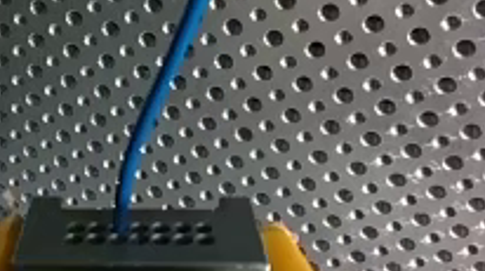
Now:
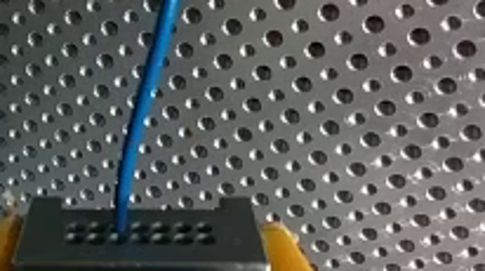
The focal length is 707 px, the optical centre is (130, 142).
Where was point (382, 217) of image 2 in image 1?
[382, 216]
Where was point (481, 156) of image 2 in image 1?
[481, 155]
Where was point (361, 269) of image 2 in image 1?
[361, 268]
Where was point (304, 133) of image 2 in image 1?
[305, 132]
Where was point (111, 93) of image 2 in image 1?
[112, 93]
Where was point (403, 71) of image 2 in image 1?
[403, 71]
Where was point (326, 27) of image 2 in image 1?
[326, 26]
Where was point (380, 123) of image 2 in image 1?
[380, 123]
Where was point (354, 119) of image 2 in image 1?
[354, 118]
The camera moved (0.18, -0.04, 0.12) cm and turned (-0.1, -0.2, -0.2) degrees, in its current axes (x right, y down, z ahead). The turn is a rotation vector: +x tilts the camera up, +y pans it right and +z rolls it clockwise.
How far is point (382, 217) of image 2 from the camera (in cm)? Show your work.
Same point in image 1: (382, 216)
Lens distortion: small
Corrected for the turn = (382, 216) rotated by (0.1, 0.2, 0.2) degrees = (384, 216)
Shift in x = 384 − 382 = 2 px, too small to triangulate
Depth by eye ≈ 38.1 cm
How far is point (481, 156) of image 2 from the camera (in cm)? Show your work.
Same point in image 1: (481, 155)
Lens distortion: small
Corrected for the turn = (481, 155) rotated by (0.1, 0.2, 0.2) degrees = (484, 155)
Shift in x = 484 − 481 = 3 px, too small to triangulate
Depth by eye ≈ 34.4 cm
